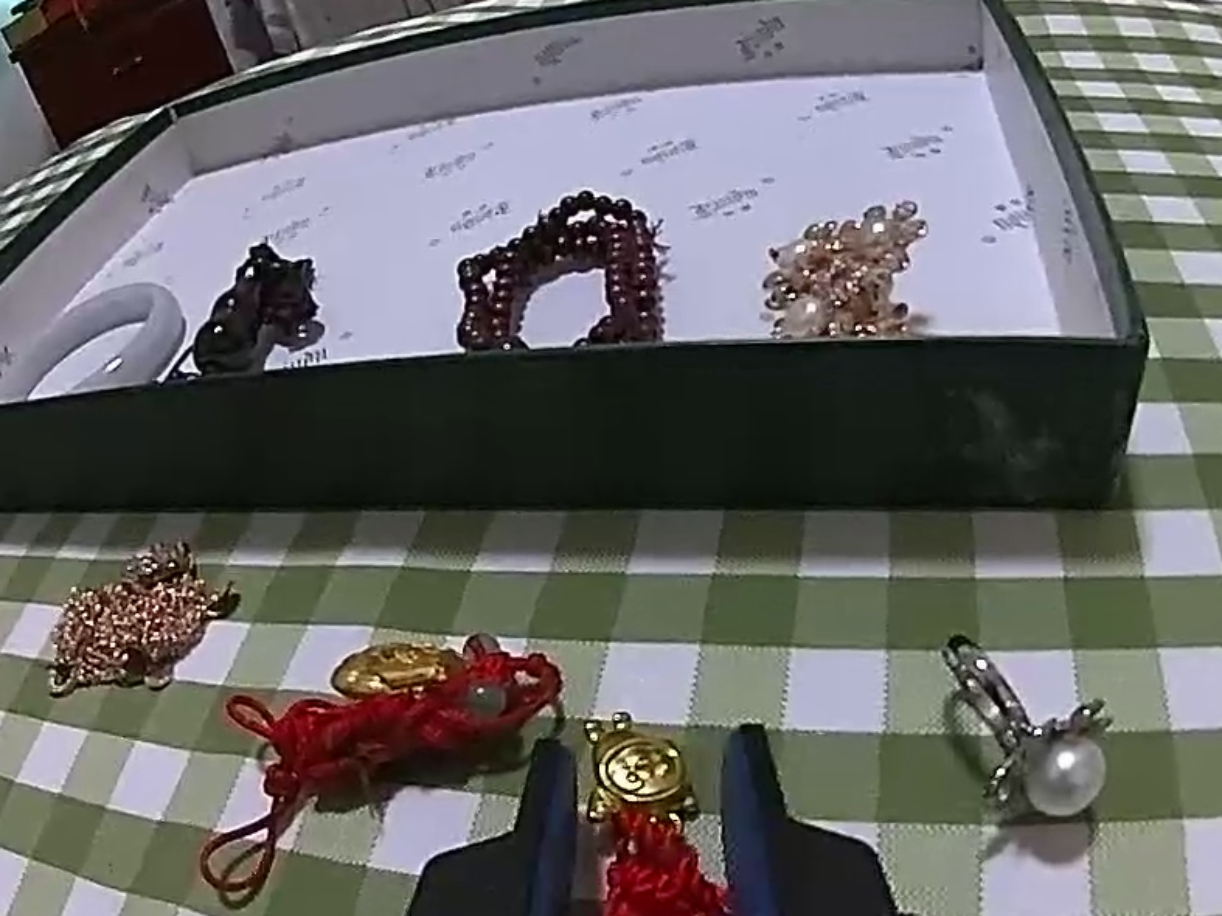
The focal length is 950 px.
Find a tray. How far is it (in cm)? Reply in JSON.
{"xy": [747, 111], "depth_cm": 27.8}
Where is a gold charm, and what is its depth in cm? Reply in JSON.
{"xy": [393, 663], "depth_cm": 14.4}
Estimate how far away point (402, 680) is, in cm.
14.1
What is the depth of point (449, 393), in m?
0.15
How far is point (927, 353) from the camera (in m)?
0.13
